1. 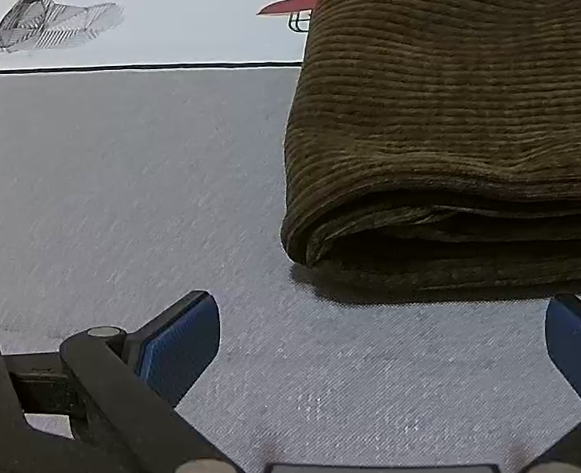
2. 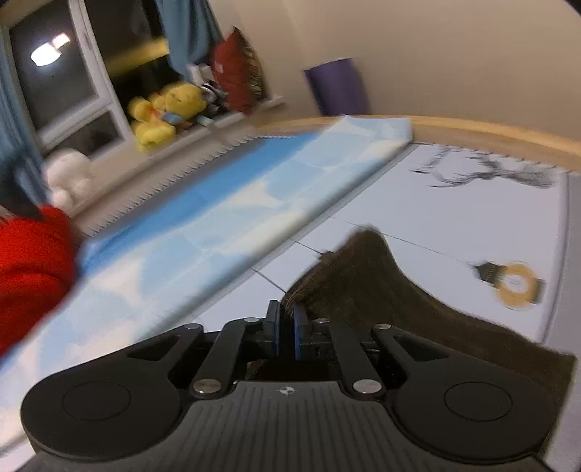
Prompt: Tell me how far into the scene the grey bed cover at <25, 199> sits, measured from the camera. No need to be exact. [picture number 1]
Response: Its depth is about 332 millimetres.

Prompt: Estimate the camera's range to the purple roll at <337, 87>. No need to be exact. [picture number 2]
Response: That's 900 millimetres.

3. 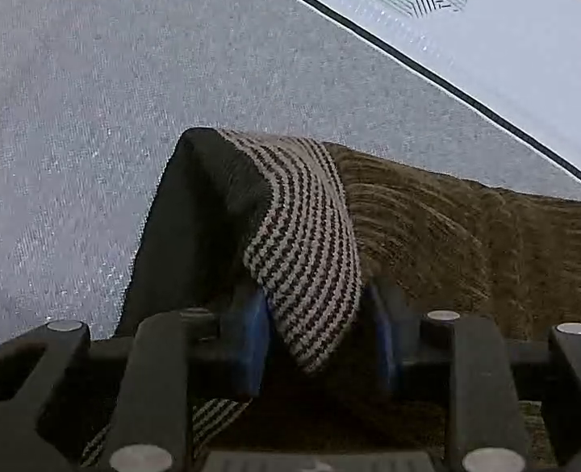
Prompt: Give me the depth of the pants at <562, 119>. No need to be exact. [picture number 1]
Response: About 274 millimetres from the camera.

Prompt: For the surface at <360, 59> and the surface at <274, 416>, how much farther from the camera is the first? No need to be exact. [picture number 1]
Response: The surface at <360, 59> is 66 millimetres farther back.

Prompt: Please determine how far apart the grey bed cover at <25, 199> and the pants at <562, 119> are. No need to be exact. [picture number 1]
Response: I get 302 millimetres.

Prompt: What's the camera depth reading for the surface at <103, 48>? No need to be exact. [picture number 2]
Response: I'd say 1184 millimetres.

